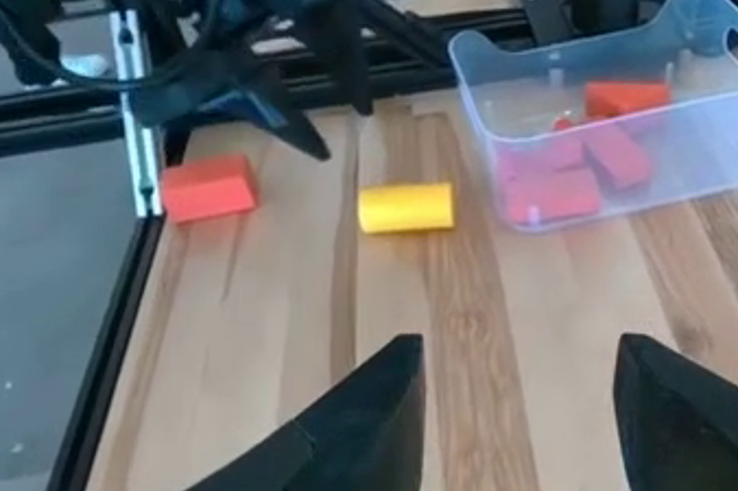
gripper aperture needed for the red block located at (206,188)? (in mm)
about 42 mm
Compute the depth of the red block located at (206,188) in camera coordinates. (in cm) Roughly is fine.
about 49 cm
